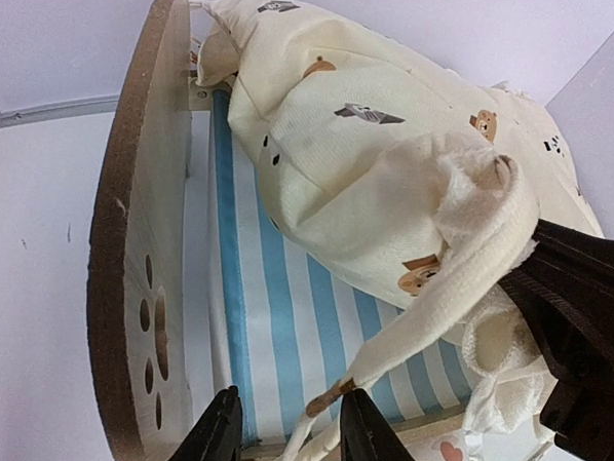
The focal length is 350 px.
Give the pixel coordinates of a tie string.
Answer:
(418,320)

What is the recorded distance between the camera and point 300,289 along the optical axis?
0.936 ft

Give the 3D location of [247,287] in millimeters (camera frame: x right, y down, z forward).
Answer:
(-47, 46, 272)

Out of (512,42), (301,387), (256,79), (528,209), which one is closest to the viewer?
(528,209)

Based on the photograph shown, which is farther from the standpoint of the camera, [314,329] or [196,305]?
[196,305]

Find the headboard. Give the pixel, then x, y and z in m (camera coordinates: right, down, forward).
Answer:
(130, 243), at (-0.059, 0.005, 0.106)

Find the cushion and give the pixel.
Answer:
[356,171]

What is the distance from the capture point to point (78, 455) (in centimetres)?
24.3

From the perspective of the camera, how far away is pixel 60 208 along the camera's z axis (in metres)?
0.35

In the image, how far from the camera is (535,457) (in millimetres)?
344

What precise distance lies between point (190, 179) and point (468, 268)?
0.37 meters

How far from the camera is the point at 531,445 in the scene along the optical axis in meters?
0.35

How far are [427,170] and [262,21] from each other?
17.3 cm

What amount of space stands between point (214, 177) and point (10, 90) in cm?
40.5

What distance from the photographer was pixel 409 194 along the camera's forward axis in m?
0.10

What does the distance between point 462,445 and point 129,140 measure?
386 mm

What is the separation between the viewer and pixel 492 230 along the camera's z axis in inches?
2.84

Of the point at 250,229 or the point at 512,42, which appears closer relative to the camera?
the point at 250,229

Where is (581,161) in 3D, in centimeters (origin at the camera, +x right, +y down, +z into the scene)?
(65.6, -16.1, 64.5)

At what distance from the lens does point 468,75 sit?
1.883 feet
